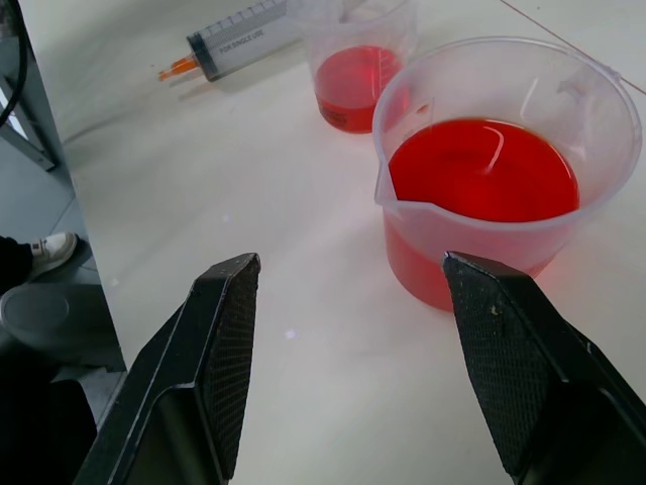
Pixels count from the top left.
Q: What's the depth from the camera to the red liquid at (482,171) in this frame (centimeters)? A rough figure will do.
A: Approximately 20 cm.
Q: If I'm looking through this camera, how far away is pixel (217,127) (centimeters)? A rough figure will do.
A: Approximately 31 cm.
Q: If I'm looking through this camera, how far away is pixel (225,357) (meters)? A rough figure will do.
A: Approximately 0.07 m.
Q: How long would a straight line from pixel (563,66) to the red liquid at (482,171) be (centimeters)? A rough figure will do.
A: Approximately 6 cm.
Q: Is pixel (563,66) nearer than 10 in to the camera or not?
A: Yep.
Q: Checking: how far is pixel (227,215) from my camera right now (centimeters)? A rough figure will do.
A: Approximately 27 cm.
